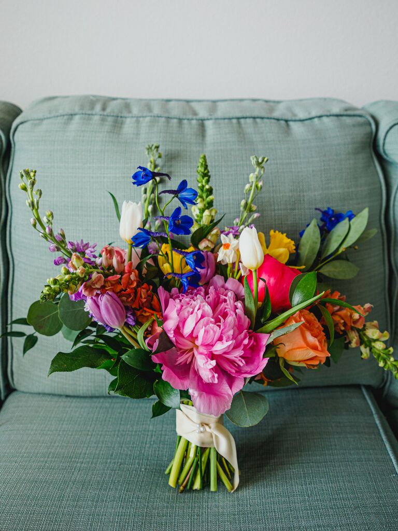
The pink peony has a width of 14.9cm.
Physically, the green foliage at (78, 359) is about 8.2cm in length.
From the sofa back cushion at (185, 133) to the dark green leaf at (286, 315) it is 46.9cm.
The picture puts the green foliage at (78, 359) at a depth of 85.5cm.
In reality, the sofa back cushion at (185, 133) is 67.6cm wide.
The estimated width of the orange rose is 7.4cm.
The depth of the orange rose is 81.6cm.
